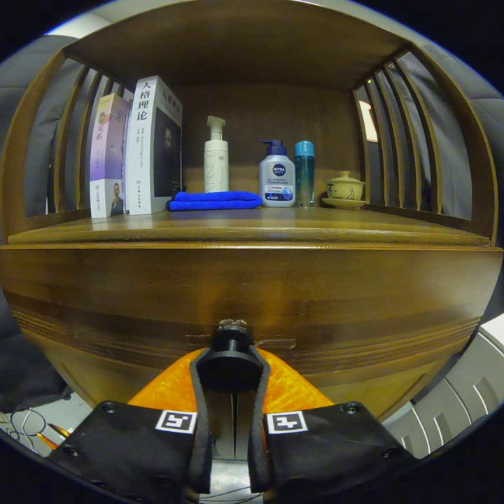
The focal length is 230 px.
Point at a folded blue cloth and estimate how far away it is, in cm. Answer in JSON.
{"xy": [214, 201], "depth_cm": 32.4}
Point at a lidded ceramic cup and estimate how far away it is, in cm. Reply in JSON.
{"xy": [345, 190], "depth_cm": 36.2}
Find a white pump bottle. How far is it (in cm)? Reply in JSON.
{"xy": [215, 156], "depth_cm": 35.2}
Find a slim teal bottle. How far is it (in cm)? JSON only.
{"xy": [304, 173], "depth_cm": 36.2}
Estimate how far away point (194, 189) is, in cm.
46.7
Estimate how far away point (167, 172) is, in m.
0.342
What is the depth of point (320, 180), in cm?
44.4
